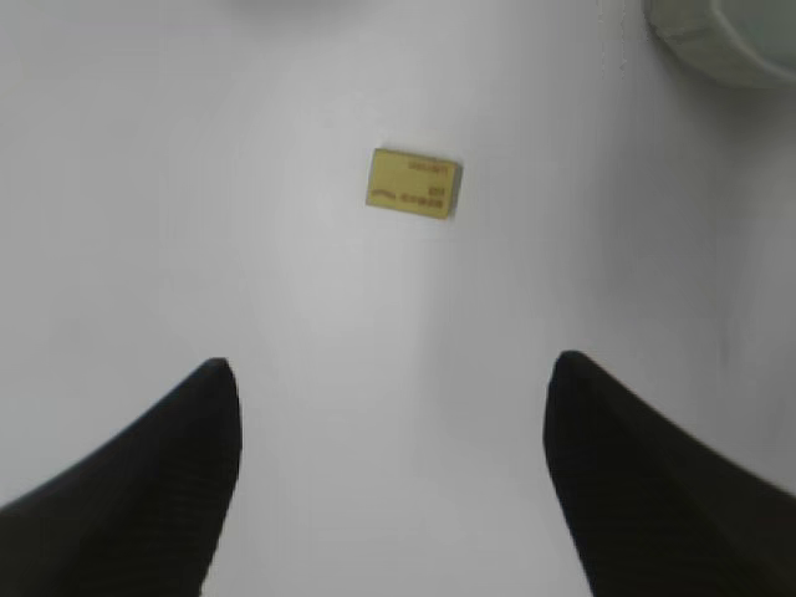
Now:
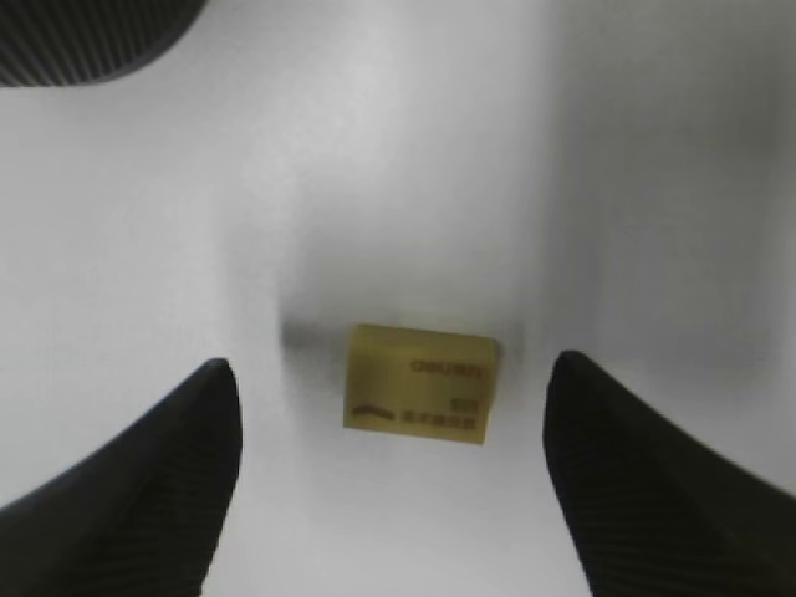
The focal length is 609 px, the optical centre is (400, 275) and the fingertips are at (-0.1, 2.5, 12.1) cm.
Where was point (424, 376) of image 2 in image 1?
[415, 171]
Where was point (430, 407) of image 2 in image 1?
[417, 192]
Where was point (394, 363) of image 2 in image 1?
[398, 163]
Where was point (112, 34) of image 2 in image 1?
out of view
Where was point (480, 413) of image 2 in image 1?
[446, 197]
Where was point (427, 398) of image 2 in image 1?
[415, 185]
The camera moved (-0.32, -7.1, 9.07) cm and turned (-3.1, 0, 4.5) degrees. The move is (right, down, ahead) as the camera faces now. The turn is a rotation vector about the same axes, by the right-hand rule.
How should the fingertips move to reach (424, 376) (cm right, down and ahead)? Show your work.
In image 1: (415, 171)
Lens distortion: small
Corrected for the turn = (415, 171) rotated by (3.1, 0, -4.5) degrees = (406, 136)
Disparity in y = 136 - 376 = -240 px
Pixels from centre = 136 - 275 = -139 px
Depth = (focal length * move down - pixels from centre * move ahead) / disparity = (609 * (-7.1) - (-139) * 9.07) / (-240) = (-4323.9 - (-1260.73)) / (-240) = -3063.17 / (-240) = 12.8 cm
Right of the camera = (x - centre x) * depth / focal length = (424 - 400) * 12.8 / 609 = 0.5 cm
Down from the camera = (y - centre y) * depth / focal length = (376 - 275) * 12.8 / 609 = 2.1 cm
Offset = (right, down, depth) - fingertips = (0.5, 2.1, 12.8) - (-0.1, 2.5, 12.1) = (0.6, -0.4, 0.7) cm
Between the fingers? maybe
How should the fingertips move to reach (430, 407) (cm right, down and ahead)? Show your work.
In image 1: (417, 192)
Lens distortion: small
Corrected for the turn = (417, 192) rotated by (3.1, 0, -4.5) degrees = (409, 157)
Disparity in y = 157 - 407 = -250 px
Pixels from centre = 157 - 275 = -118 px
Depth = (focal length * move down - pixels from centre * move ahead) / disparity = (609 * (-7.1) - (-118) * 9.07) / (-250) = (-4323.9 - (-1070.26)) / (-250) = -3253.64 / (-250) = 13.0 cm
Right of the camera = (x - centre x) * depth / focal length = (430 - 400) * 13.0 / 609 = 0.6 cm
Down from the camera = (y - centre y) * depth / focal length = (407 - 275) * 13.0 / 609 = 2.8 cm
Offset = (right, down, depth) - fingertips = (0.6, 2.8, 13.0) - (-0.1, 2.5, 12.1) = (0.7, 0.3, 0.9) cm
Between the fingers? maybe
